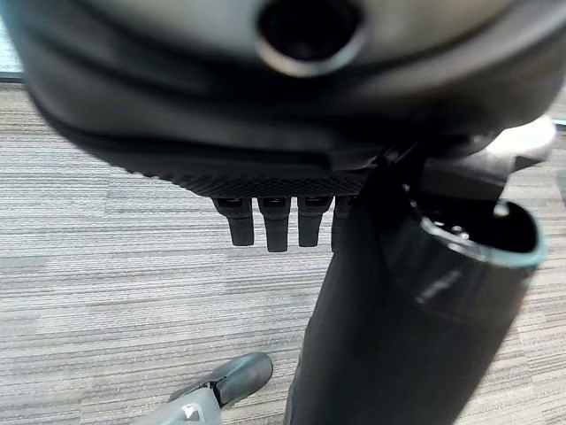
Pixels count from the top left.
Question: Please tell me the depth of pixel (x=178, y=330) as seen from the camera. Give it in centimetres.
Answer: 54.4 cm

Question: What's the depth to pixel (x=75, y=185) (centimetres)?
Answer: 56.3 cm

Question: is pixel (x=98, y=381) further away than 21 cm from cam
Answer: Yes

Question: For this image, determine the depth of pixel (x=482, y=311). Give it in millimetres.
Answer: 63 mm

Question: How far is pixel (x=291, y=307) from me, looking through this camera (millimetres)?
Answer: 589 mm

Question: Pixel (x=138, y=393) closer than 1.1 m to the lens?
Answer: Yes

